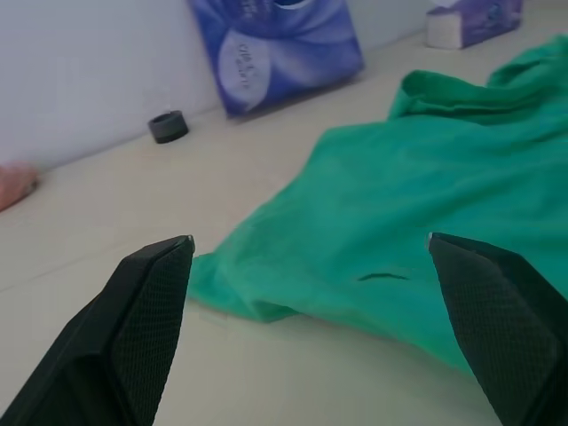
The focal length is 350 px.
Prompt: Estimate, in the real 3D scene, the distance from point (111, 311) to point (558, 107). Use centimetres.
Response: Approx. 37.7 centimetres

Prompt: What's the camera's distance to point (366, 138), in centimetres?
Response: Approx. 32.7 centimetres

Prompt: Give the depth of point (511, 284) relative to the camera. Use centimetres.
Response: Approx. 6.9 centimetres

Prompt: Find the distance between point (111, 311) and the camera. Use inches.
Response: Approx. 2.5 inches

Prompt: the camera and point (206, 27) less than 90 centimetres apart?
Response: Yes

